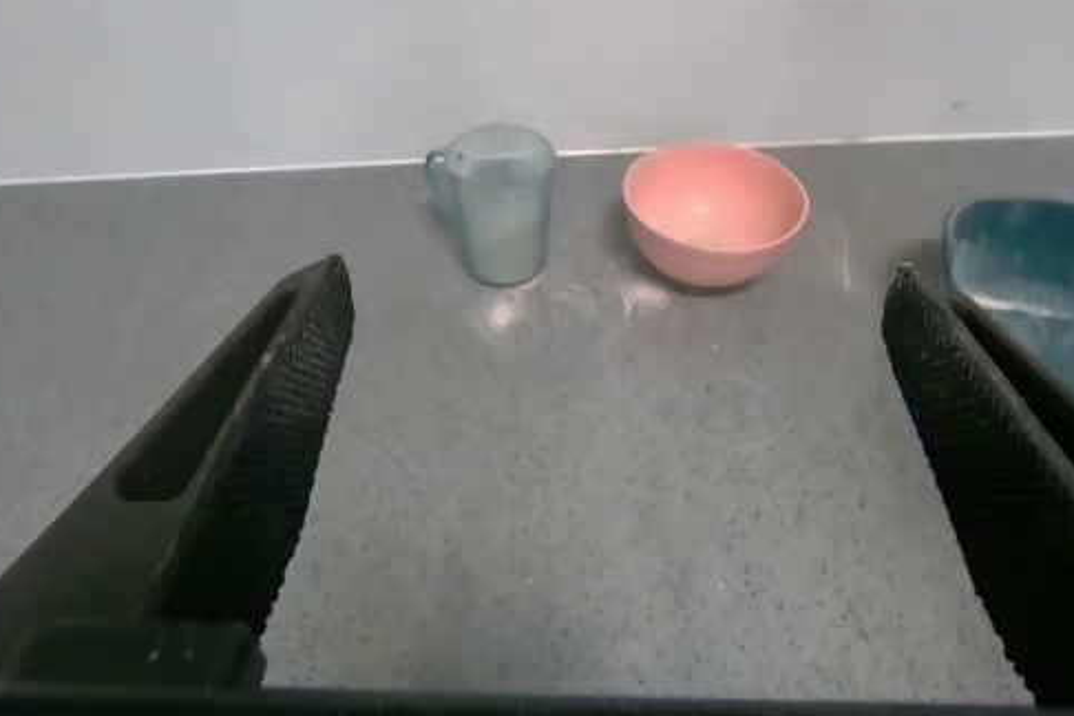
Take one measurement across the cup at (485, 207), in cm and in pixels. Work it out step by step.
Physical size ≈ 12.5 cm
Endpoints: (480, 280), (492, 123)
Size in the image = sqrt((492 - 480)^2 + (280 - 123)^2) = 157 px
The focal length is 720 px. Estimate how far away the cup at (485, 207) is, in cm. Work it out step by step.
Depth = focal length * physical size / size in the image = 720 * 12.5 / 157 = 57.3 cm
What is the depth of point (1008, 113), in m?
0.739
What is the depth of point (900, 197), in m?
0.683
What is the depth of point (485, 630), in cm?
39.8
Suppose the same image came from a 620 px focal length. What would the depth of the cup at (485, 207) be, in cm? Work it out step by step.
Depth = focal length * physical size / size in the image = 620 * 12.5 / 157 = 49.4 cm
